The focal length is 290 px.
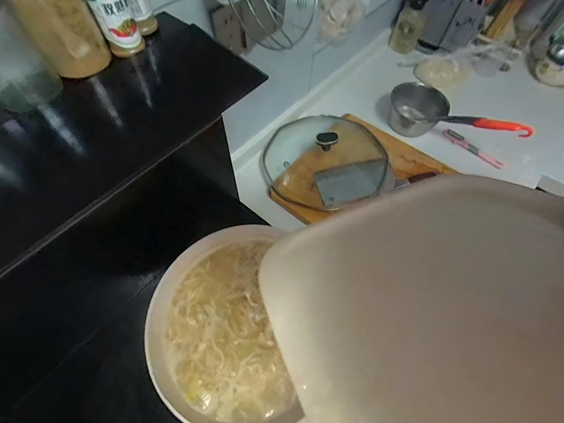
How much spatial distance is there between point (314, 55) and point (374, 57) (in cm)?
27.3

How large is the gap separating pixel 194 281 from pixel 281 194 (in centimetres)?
29.8

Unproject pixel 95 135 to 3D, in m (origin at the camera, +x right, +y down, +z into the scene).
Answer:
(-0.255, -0.104, 0.393)

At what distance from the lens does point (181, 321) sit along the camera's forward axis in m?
0.464

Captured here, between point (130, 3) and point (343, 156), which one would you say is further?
point (343, 156)

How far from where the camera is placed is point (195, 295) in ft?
1.594

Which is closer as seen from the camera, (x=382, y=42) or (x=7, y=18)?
(x=7, y=18)

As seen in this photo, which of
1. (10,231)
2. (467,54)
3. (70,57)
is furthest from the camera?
(467,54)

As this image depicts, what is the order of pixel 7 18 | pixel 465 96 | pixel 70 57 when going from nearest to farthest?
pixel 7 18 → pixel 70 57 → pixel 465 96

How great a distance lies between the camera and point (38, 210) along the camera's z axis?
40.0 cm

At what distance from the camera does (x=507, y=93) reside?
0.906 meters

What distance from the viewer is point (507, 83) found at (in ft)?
2.885

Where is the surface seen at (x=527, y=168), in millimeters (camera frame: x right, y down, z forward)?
(656, -115, 767)

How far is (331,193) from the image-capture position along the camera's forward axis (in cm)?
69.5

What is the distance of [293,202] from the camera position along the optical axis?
68.7 centimetres

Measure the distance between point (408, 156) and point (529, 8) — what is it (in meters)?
0.728

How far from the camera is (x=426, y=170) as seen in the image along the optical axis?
2.404 feet

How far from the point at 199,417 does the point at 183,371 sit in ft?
0.219

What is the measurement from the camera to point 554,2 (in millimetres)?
937

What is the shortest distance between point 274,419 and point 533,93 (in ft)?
3.780

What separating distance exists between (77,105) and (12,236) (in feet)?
0.660

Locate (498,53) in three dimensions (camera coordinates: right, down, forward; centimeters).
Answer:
(66.1, -48.2, 87.9)

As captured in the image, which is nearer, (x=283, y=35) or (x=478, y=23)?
(x=283, y=35)
